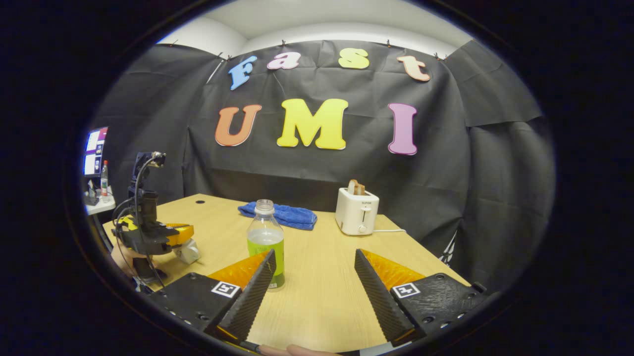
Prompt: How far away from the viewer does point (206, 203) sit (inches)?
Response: 28.0 inches

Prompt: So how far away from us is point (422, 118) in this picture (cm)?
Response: 62.3 centimetres

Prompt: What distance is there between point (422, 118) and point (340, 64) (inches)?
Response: 24.8 inches

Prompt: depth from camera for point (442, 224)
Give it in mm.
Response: 617 millimetres

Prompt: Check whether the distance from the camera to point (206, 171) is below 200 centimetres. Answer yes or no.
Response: yes

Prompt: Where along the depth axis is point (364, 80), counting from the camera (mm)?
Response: 708 millimetres

